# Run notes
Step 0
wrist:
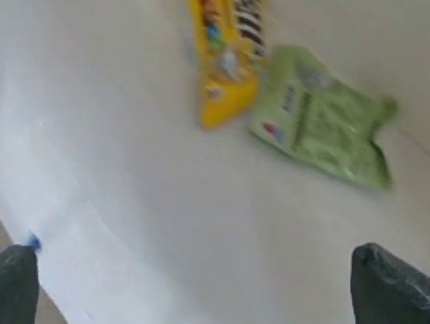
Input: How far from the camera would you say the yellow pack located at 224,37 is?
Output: 16.7 in
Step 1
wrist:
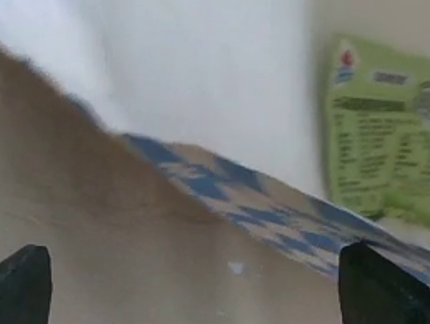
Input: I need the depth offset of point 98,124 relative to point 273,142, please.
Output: -2.5 in
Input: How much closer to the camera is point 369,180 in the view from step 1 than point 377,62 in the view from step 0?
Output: 3.9 in
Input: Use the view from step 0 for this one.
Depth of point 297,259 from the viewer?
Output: 15.6 in
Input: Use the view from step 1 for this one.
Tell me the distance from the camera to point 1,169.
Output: 9.3 in
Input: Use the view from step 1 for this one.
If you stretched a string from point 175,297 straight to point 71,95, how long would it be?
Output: 3.6 in
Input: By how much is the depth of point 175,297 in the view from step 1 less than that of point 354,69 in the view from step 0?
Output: 7.5 in
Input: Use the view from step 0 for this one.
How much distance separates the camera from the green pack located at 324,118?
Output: 17.3 in
